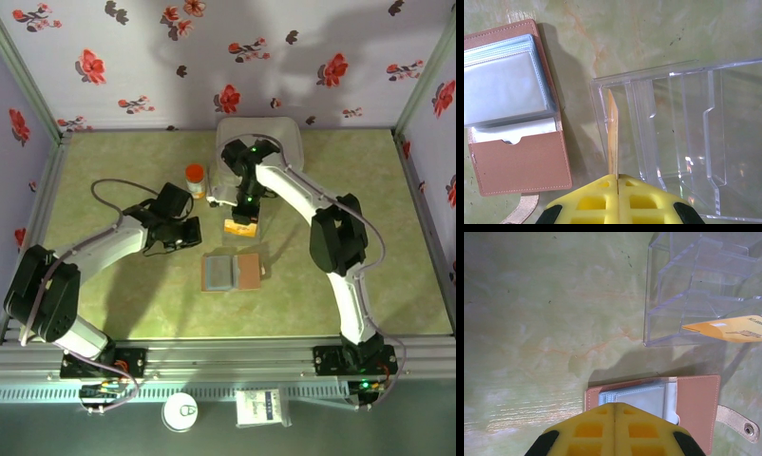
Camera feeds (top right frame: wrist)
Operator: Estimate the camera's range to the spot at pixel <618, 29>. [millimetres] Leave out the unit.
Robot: 152
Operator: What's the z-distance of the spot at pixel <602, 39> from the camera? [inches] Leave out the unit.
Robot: 6
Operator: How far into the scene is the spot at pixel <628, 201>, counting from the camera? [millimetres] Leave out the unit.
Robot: 65
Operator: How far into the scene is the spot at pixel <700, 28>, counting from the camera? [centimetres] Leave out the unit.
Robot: 14
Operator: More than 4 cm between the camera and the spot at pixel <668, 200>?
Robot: yes
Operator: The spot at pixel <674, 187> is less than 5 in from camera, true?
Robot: no
